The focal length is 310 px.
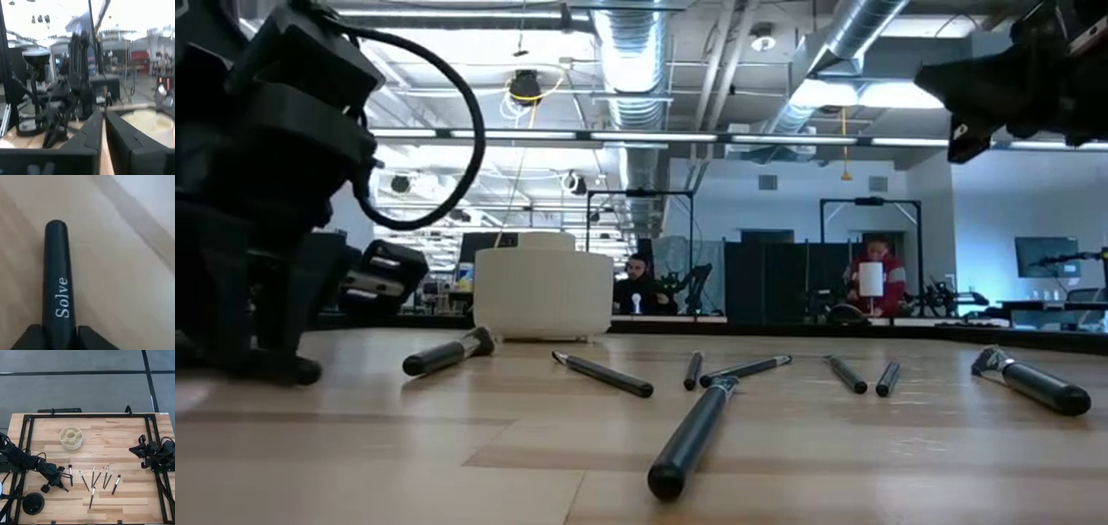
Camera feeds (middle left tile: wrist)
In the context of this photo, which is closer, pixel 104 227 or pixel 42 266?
pixel 42 266

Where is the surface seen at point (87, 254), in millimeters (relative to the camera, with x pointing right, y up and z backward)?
(0, 3, -137)

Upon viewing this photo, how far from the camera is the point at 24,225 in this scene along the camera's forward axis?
5.29 inches

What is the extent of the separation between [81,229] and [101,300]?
0.036m

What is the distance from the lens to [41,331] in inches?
3.86

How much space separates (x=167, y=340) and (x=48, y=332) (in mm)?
54

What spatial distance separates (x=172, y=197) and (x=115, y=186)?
0.104 feet

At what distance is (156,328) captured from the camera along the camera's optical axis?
12.9 centimetres

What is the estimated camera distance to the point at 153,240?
0.153m

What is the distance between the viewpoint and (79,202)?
0.495 ft

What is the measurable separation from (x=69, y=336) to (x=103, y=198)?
8.2cm

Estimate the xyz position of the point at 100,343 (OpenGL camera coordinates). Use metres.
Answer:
(0.004, -0.024, -0.090)

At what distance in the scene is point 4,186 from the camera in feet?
0.466

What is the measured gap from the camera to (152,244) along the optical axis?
151 millimetres

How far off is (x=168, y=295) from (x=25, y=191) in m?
0.080

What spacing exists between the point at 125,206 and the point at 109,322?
2.48 inches

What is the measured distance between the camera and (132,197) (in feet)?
0.538

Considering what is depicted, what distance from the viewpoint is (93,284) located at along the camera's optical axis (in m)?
0.130

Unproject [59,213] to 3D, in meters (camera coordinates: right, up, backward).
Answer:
(-0.013, 0.023, -0.144)
